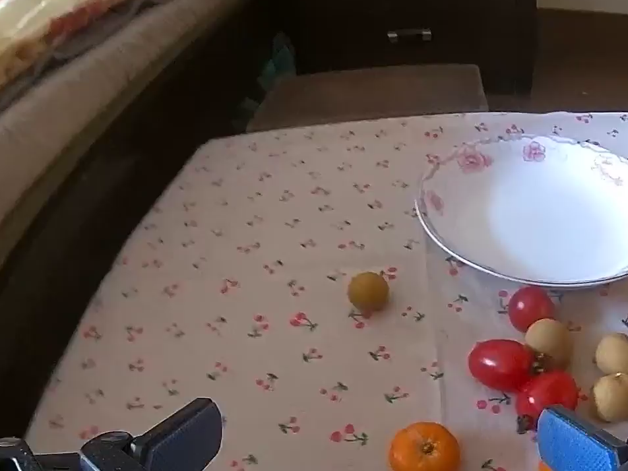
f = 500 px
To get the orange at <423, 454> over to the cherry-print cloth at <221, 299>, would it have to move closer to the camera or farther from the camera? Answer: farther
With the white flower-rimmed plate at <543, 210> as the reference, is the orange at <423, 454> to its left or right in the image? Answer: left
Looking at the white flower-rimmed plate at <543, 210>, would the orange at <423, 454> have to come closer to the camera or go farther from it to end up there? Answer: farther
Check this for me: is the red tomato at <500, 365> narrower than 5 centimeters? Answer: yep
